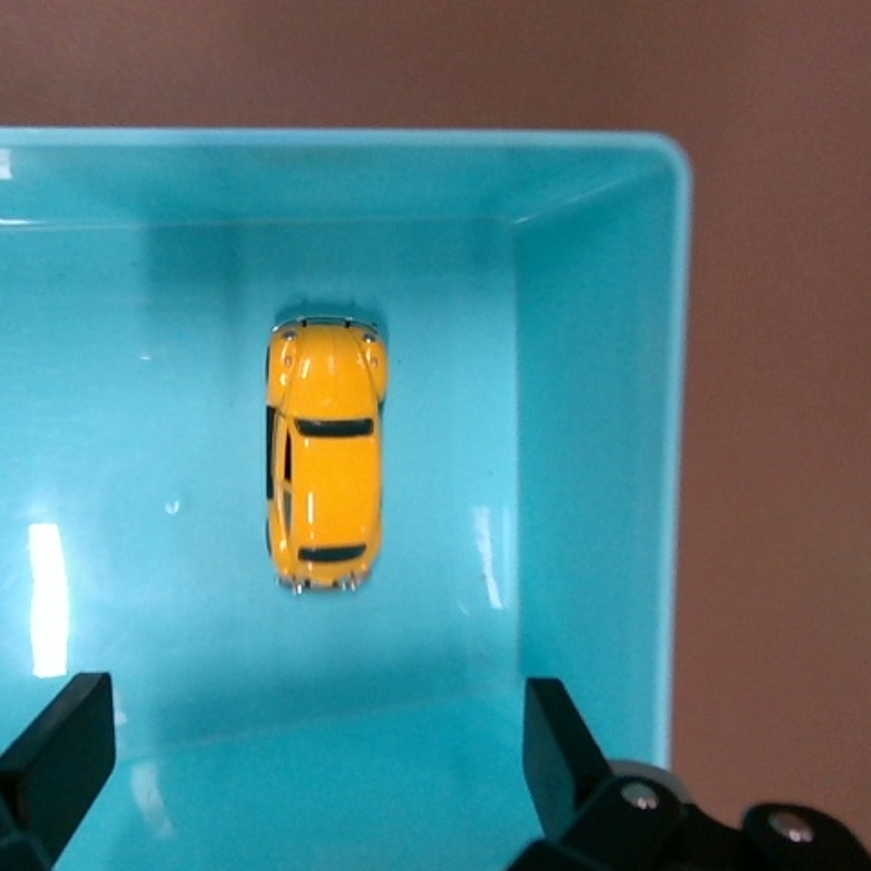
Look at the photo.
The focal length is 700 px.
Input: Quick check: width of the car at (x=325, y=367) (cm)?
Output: 4.4
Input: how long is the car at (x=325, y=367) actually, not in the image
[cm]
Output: 10.9
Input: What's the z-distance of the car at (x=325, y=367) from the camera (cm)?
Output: 26.3
